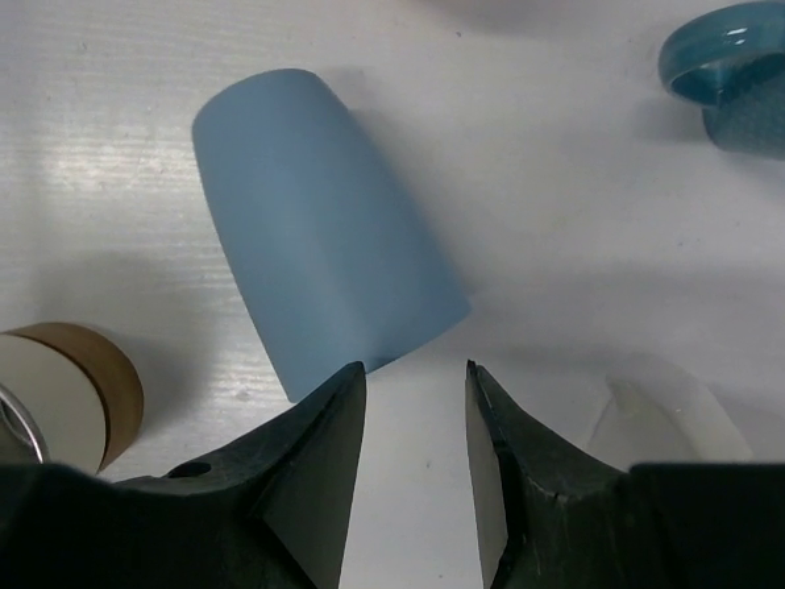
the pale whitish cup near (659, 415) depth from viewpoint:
260 millimeters
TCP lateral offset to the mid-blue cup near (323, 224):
29 millimeters to the left
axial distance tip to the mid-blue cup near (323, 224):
44 millimeters
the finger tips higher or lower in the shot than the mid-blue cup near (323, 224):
lower
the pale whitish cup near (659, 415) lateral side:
right
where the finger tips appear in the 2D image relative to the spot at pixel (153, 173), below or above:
below
